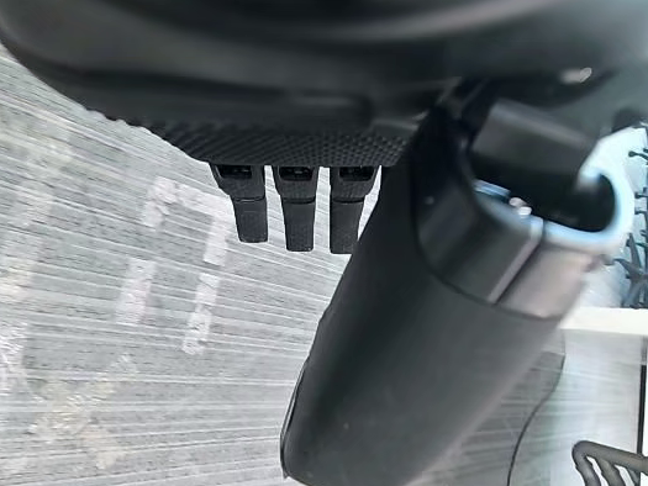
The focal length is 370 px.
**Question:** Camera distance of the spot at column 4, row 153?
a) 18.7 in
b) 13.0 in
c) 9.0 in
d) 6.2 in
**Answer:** a

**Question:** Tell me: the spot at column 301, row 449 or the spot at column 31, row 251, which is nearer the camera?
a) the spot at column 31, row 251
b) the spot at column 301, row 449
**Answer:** b

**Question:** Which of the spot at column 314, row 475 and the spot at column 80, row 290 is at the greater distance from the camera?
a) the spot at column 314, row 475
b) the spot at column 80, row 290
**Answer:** b

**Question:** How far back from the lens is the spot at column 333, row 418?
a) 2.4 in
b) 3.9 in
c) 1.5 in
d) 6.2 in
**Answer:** a

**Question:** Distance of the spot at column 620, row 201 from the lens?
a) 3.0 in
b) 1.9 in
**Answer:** b

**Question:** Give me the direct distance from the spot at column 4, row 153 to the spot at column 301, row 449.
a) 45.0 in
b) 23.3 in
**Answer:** b

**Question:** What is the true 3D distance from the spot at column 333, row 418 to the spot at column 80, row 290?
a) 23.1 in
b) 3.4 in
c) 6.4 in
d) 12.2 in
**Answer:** a

